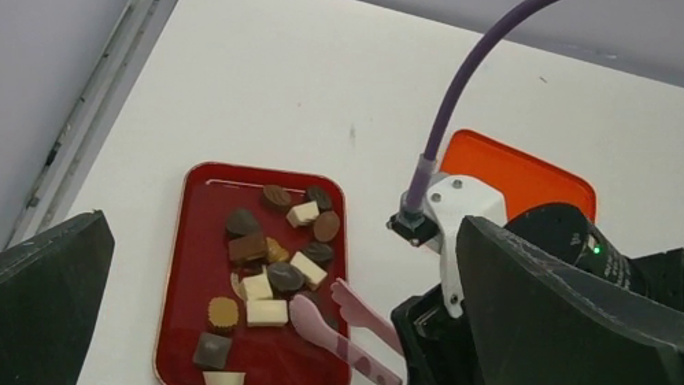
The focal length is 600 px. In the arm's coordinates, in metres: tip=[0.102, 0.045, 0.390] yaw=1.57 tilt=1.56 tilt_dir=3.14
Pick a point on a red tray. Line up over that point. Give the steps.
Red tray: pixel (298, 374)
Spot straight below the gripper: below the image
Error right in the image ≈ 0.066 m
Error up in the image ≈ 0.096 m
Image right, in the arm's axes = (cos(yaw), sin(yaw)) = (cos(1.57), sin(1.57)) = (0.001, 1.000)
Image up, in the arm's axes = (-sin(yaw), cos(yaw)) = (-1.000, 0.001)
Move = error right × image right + error up × image up = 0.066 × (0.001, 1.000) + 0.096 × (-1.000, 0.001) = (-0.096, 0.066) m
New position = tip + move = (0.102, 0.045) + (-0.096, 0.066) = (0.006, 0.111) m
Distance to move = √((-0.096)² + 0.066²) = 0.116 m
Lined up already (within 0.02 m)? 0.116 ≥ 0.02, so no
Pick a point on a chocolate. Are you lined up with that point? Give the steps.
Chocolate: pixel (241, 226)
Spot straight below the gripper: below the image
Error right in the image ≈ 0.006 m
Error up in the image ≈ 0.228 m
Image right, in the arm's axes = (cos(yaw), sin(yaw)) = (cos(1.57), sin(1.57)) = (0.001, 1.000)
Image up, in the arm's axes = (-sin(yaw), cos(yaw)) = (-1.000, 0.001)
Move = error right × image right + error up × image up = 0.006 × (0.001, 1.000) + 0.228 × (-1.000, 0.001) = (-0.228, 0.006) m
New position = tip + move = (0.102, 0.045) + (-0.228, 0.006) = (-0.126, 0.051) m
Distance to move = √((-0.228)² + 0.006²) = 0.228 m
Lined up (within 0.02 m)? 0.228 ≥ 0.02, so no
